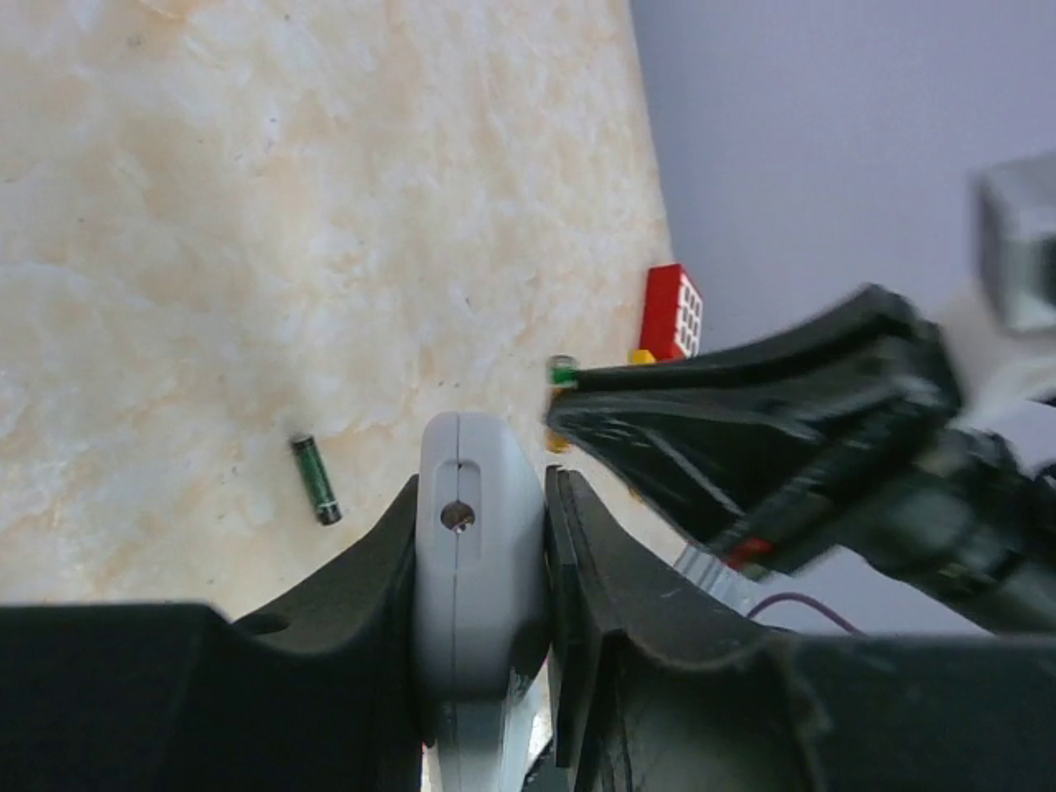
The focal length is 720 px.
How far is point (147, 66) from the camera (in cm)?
27.8
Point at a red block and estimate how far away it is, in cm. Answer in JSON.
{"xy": [670, 330], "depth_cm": 64.8}
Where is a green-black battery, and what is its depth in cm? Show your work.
Location: (301, 444)
Edges: (299, 434), (331, 524)
Span in pixels = sqrt((331 - 299)**2 + (524 - 434)**2) = 96 px
Real span ~ 4.6 cm
Depth = focal length * real span / span in pixels = 720 * 4.6 / 96 = 34.5 cm
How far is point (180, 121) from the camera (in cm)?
28.8
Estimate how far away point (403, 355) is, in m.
0.391
